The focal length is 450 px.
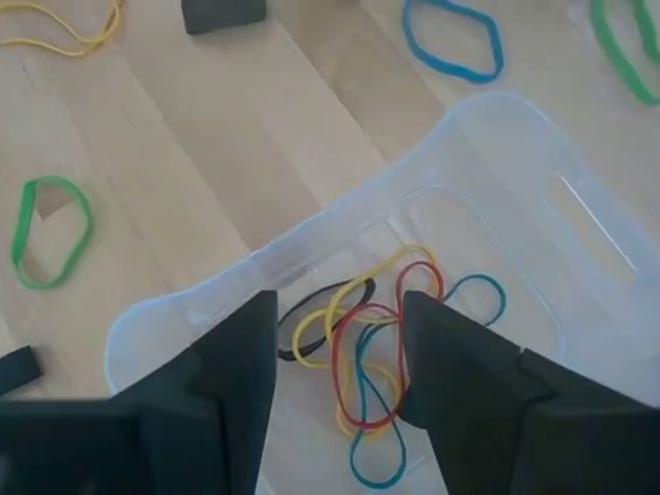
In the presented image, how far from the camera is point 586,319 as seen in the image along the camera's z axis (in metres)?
0.245

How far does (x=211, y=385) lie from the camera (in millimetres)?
62

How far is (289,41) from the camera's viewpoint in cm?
27.4

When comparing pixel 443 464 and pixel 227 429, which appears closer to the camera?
pixel 227 429

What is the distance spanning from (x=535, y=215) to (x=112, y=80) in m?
0.263

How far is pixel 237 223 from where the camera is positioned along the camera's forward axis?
25.3 cm

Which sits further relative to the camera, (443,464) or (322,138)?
(322,138)

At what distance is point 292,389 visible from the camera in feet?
0.774

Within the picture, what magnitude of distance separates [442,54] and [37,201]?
0.844 ft

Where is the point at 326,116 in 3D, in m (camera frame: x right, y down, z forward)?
(-0.003, -0.077, 0.265)

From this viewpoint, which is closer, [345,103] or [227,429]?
[227,429]

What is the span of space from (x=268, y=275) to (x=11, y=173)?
0.171 m

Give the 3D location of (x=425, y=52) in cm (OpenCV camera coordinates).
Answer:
(5.6, -11.5, 27.1)

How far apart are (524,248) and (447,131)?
0.078 meters

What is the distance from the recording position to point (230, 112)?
0.265 metres

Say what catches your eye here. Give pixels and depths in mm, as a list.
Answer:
- bin [541, 235]: 253 mm

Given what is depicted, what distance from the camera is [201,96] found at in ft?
0.876

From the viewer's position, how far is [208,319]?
0.242 meters
